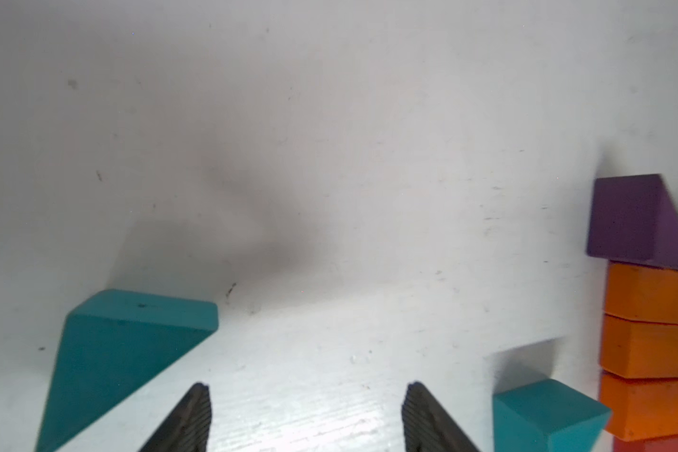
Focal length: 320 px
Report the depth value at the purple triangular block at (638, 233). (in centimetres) 16.2 centimeters
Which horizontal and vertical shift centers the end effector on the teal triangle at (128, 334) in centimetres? left: 5.1 centimeters / up: 1.9 centimeters
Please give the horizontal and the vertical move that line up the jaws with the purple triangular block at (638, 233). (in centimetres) right: 16.9 centimeters / up: 0.8 centimeters
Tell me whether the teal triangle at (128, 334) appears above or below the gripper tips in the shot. above
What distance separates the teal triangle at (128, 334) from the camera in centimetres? 9.1 centimeters
